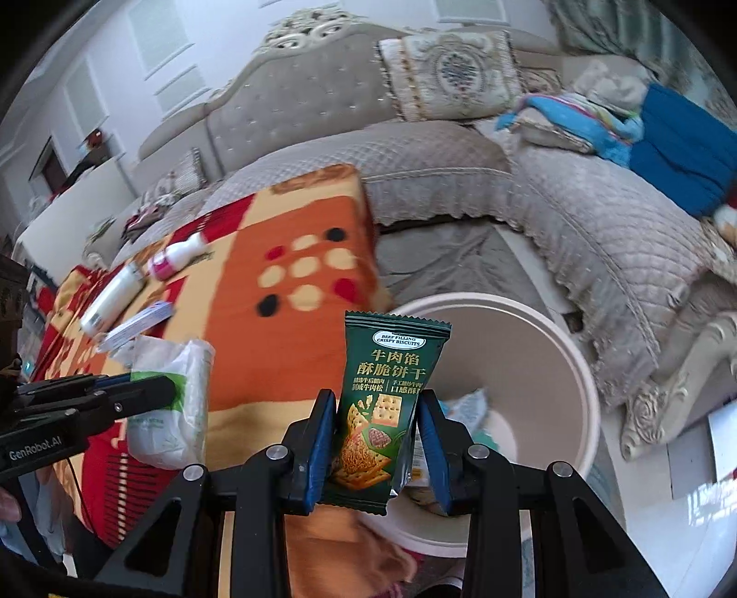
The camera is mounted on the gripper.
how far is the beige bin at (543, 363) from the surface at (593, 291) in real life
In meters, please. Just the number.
0.434
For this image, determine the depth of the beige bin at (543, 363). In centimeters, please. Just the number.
27.2
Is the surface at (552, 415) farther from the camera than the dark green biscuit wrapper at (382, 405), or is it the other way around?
surface at (552, 415)
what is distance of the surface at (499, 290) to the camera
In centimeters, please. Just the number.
84.4
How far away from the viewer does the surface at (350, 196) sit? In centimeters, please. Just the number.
40.1
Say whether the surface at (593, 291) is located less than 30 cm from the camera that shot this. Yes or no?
no
